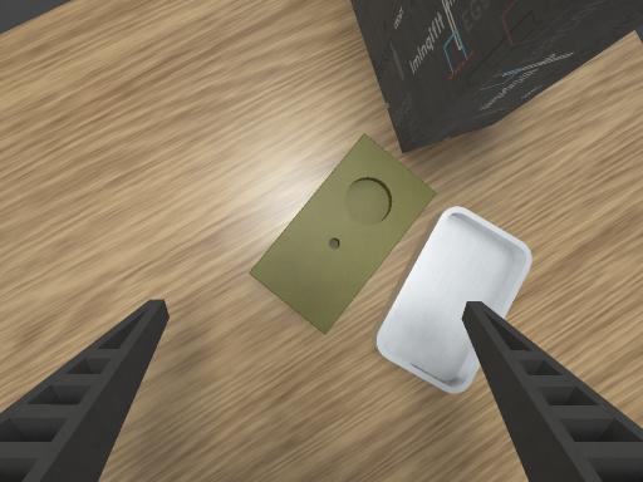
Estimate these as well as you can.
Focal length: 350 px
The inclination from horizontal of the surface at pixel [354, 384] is 0 degrees.
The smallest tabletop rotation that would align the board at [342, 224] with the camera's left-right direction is 51 degrees.
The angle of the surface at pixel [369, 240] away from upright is 90 degrees.
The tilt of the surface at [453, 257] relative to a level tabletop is 0 degrees.
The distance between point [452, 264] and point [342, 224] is 6 cm.
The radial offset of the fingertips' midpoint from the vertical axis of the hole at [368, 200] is 5 cm.
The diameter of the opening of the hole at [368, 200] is 2 cm.
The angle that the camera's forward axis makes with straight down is 5 degrees.
